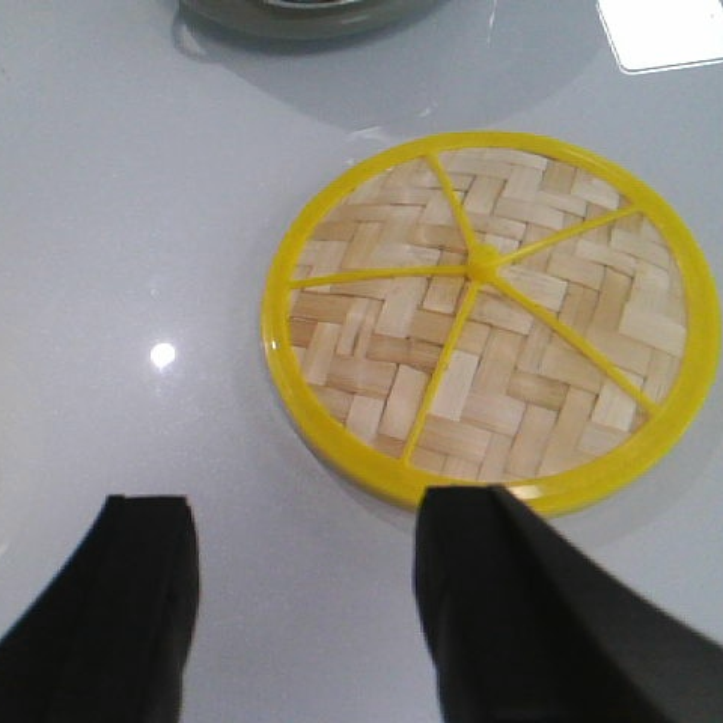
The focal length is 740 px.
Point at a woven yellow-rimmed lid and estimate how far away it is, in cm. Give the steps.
Pixel: (493, 308)
Edge pixels: (262, 308), (718, 333)
Span in the image = √((718 - 262)² + (333 - 308)²) = 457 px
Physical span ≈ 21.6 cm
Depth = focal length × physical span / span in the image = 740 × 21.6 / 457 = 35.0 cm
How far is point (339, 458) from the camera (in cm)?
34.5
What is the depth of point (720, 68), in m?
0.45
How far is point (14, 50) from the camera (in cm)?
54.3
